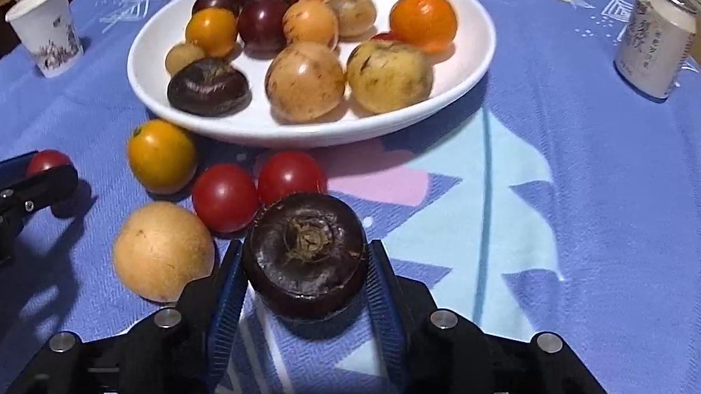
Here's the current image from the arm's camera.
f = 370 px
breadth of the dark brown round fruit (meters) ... 0.04
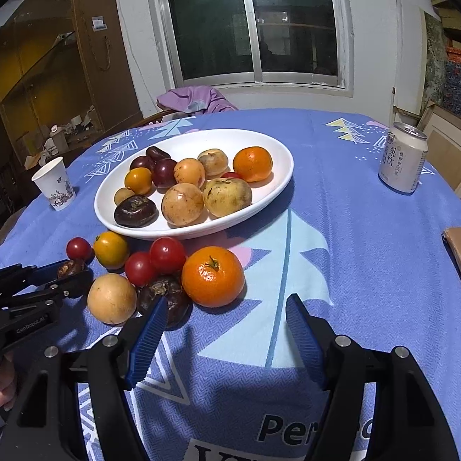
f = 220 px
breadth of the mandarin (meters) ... 0.04
